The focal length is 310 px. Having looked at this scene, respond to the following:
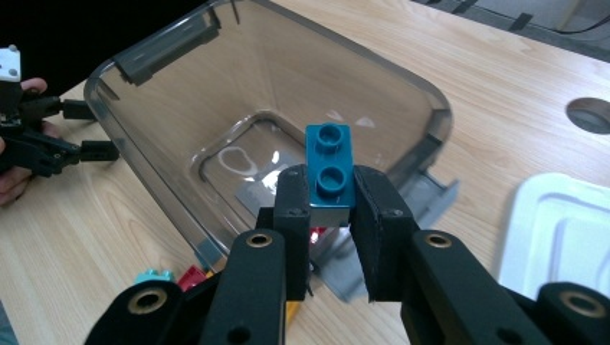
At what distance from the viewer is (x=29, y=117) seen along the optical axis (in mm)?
331

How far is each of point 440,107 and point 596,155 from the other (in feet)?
0.731

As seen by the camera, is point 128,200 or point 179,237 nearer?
point 179,237

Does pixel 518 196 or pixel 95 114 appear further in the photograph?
pixel 518 196

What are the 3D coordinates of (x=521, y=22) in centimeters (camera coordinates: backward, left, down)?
(-135.5, -94.9, -65.6)

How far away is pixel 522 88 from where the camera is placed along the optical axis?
34.3 cm

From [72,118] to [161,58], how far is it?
19.0 centimetres

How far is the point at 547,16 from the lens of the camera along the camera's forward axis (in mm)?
1351

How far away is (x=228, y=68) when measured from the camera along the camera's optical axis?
0.322m

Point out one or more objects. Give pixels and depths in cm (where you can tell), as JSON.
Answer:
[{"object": "dark teal two-stud brick", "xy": [328, 174], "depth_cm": 10.5}, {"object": "clear plastic bin", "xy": [173, 216]}]

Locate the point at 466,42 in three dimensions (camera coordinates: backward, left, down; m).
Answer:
(-0.393, -0.206, -0.164)

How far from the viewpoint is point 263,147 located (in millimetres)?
343

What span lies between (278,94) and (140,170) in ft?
0.690

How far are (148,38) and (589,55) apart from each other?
5.200ft

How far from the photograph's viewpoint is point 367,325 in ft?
0.781

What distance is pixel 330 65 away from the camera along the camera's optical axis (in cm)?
25.1

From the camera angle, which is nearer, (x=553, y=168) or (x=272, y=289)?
(x=272, y=289)

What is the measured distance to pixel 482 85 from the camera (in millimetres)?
352
